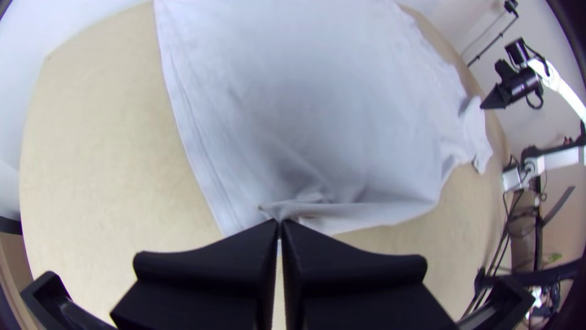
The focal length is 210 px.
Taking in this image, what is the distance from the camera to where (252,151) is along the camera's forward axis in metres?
0.196

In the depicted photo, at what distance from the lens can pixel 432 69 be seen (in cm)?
35.3

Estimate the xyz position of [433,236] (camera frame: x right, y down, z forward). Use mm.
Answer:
(202, 91, 211)

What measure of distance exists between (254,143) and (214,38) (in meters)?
0.169

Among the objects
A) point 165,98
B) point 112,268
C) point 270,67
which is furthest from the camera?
point 270,67

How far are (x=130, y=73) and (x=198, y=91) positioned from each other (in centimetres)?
10.4

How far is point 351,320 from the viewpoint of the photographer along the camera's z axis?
0.103ft

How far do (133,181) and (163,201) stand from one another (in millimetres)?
37

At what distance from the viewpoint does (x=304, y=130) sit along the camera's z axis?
0.705 ft

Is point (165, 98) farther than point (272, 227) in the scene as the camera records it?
Yes

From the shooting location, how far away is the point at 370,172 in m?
0.212

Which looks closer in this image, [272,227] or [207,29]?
[272,227]

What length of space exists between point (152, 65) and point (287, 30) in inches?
7.88

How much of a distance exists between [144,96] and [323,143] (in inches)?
8.04

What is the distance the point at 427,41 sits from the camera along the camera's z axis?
0.430 meters

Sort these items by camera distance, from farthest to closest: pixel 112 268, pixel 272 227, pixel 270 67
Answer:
pixel 270 67 > pixel 112 268 > pixel 272 227

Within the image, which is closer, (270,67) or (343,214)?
(343,214)

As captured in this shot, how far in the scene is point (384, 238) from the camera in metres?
0.195

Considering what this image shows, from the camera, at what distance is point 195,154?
0.184 metres

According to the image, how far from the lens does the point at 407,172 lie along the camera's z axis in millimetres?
223

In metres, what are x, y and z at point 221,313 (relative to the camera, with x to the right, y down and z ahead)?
(-0.011, 0.029, 0.033)

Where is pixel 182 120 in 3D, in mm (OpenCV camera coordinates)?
(-96, -46, 191)

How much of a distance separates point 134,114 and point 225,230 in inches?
6.10
